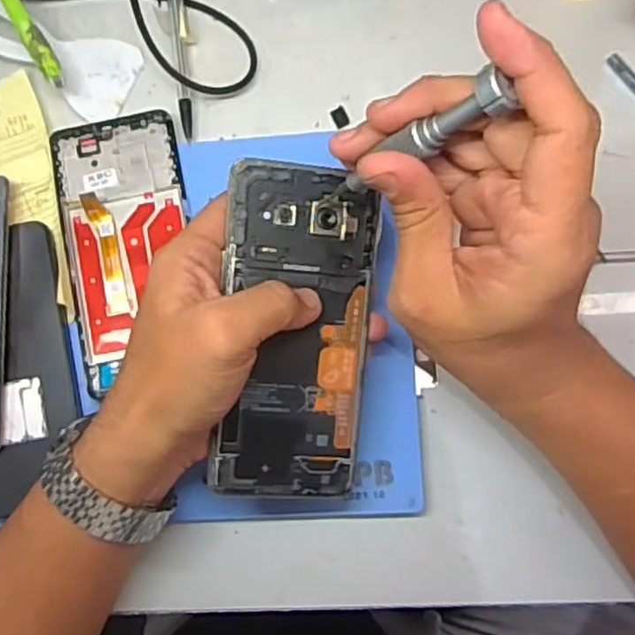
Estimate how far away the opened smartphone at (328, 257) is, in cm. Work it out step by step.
Edges: (306, 166), (283, 496)
Real size across the view ≈ 16.2 cm
Apparent size = √((306 − 283)² + (496 − 166)²) = 331 px
Focal length ≈ 670 px
Depth = focal length × real size / apparent size = 670 × 16.2 / 331 = 32.8 cm
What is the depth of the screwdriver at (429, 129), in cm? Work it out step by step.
Edges: (335, 191), (514, 89)
Real size across the view ≈ 8.5 cm
Apparent size = √((514 − 335)² + (191 − 89)²) = 206 px
Depth = focal length × real size / apparent size = 670 × 8.5 / 206 = 27.6 cm
